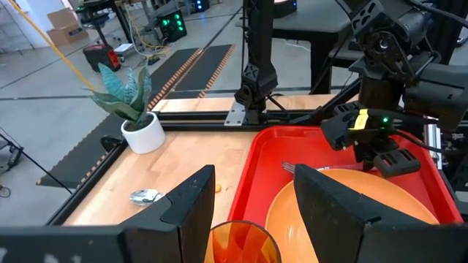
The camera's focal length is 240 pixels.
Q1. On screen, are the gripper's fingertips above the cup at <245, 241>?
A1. Yes.

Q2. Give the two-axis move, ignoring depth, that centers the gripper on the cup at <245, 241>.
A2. 0.0 centimetres to the left and 14.4 centimetres down should do it.

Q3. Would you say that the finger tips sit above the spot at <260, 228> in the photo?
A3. Yes.

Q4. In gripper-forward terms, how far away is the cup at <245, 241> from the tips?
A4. Close to 10.7 centimetres.

